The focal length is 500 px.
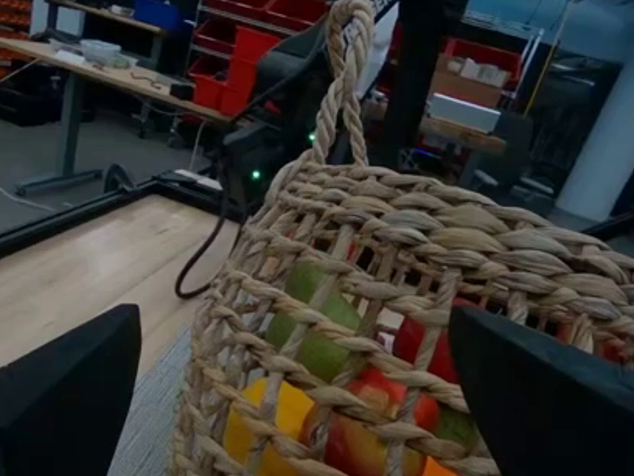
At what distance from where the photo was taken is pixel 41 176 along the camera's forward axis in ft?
10.065

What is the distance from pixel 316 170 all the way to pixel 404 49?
494 millimetres

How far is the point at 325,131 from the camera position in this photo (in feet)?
0.929

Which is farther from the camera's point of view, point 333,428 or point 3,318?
point 3,318

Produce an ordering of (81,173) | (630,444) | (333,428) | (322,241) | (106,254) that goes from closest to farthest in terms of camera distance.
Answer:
(630,444)
(333,428)
(322,241)
(106,254)
(81,173)

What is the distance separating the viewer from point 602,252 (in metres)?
0.188

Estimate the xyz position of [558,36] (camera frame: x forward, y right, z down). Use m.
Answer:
(4.579, 2.053, -1.730)

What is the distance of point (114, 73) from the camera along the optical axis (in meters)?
2.661

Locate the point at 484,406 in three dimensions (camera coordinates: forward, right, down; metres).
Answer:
(0.096, 0.030, 0.031)

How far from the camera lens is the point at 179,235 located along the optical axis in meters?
0.691

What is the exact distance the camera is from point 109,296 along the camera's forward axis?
496 millimetres

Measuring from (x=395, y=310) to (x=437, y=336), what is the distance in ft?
0.056

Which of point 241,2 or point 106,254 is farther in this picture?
point 241,2

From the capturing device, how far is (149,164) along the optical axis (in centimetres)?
374.7

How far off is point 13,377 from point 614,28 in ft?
17.807

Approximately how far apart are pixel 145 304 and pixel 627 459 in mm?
491

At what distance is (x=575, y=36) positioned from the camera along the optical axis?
14.999ft

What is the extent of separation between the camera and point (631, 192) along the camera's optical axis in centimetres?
475.0

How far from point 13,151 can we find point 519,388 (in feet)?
12.967

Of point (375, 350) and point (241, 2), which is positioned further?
point (241, 2)

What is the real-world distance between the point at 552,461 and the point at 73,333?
80 mm

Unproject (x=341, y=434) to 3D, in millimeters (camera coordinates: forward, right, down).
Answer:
(174, 8, 68)

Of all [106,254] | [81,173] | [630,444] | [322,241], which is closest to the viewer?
[630,444]
